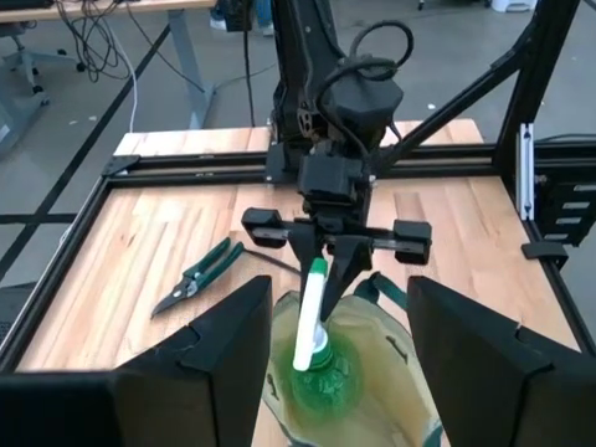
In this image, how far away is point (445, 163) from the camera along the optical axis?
28.93 inches

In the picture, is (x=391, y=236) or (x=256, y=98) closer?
(x=391, y=236)

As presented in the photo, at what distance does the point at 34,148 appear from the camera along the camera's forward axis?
247.8 centimetres

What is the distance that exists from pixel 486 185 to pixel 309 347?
52.1 centimetres

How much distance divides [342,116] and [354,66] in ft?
0.17

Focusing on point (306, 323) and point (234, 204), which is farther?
point (234, 204)

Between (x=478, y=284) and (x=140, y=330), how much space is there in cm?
47.6

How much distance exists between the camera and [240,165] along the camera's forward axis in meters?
0.78

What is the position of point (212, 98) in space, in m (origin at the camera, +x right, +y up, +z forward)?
(-0.563, 0.829, 2.685)

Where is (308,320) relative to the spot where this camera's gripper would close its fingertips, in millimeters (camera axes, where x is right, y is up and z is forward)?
(-3, -62, 227)

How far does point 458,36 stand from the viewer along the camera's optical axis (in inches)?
123.09

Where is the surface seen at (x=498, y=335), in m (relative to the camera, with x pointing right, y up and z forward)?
(0.035, -0.020, 0.069)

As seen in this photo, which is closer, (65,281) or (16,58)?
(65,281)

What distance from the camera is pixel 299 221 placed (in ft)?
1.28

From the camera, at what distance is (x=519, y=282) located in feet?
1.84

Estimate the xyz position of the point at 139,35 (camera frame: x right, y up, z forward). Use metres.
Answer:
(-1.353, 1.611, 3.460)

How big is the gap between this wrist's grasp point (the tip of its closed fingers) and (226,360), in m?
0.05

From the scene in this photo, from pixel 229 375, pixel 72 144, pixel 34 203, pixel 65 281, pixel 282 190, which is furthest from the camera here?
pixel 72 144

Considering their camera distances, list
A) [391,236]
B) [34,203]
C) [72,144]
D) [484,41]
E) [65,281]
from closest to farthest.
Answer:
[391,236] → [65,281] → [34,203] → [72,144] → [484,41]

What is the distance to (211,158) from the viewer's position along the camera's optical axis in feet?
2.59

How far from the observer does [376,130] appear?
0.37 m

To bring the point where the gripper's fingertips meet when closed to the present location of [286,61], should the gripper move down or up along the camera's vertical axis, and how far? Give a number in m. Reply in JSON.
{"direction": "up", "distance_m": 0.245}

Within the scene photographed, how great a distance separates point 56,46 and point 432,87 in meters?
3.00

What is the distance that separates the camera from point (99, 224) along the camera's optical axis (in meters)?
0.71

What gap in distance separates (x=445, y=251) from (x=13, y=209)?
7.390 ft

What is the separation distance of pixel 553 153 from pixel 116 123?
100.14 inches

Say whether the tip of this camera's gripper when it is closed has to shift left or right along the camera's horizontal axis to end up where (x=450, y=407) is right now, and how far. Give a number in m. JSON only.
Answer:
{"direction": "right", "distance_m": 0.019}
